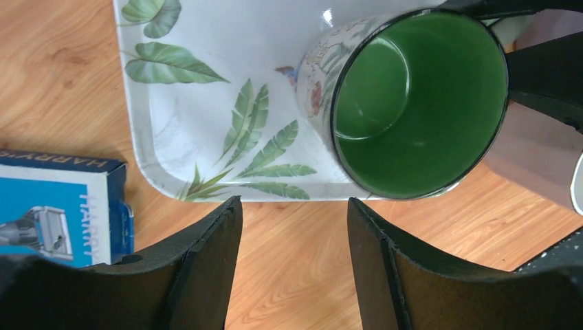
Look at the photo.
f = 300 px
### What lateral offset do the fingertips have to make up to be aligned with the mug at column 403, row 89?
That's 9.0 centimeters right.

### From the tips of the fingers, how far forward along the approach axis is the mug at column 403, row 89?
12.5 centimeters.

### How deep is the blue-white box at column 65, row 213 relative to the fingertips, in the gripper's pointing direction?
Close to 3.7 centimeters.

### Depth estimate for the tray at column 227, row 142, please.
It's about 25.9 centimeters away.

### How far to the side of the end effector does the tray lie?
Maybe 5.9 centimeters left.

